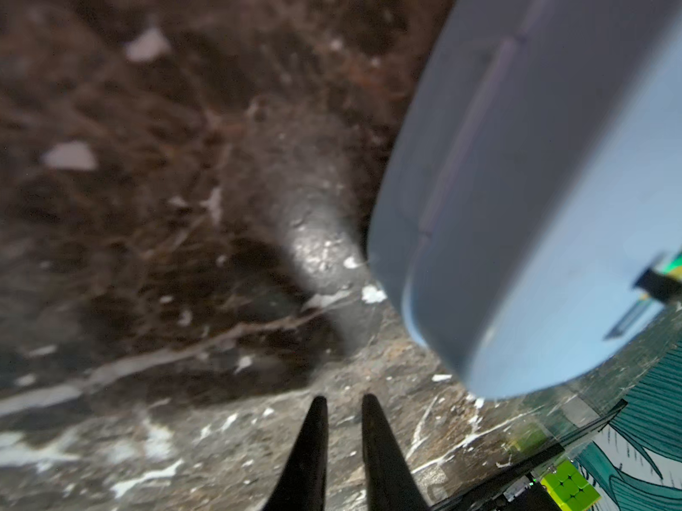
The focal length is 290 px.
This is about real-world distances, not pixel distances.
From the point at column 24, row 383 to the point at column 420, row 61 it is 0.105 m.
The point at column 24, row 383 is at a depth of 0.061 m.
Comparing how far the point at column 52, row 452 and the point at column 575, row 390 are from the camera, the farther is the point at column 575, row 390.
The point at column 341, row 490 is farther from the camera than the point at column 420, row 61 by 0.106 m.
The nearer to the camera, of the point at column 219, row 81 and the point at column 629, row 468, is the point at column 219, row 81.
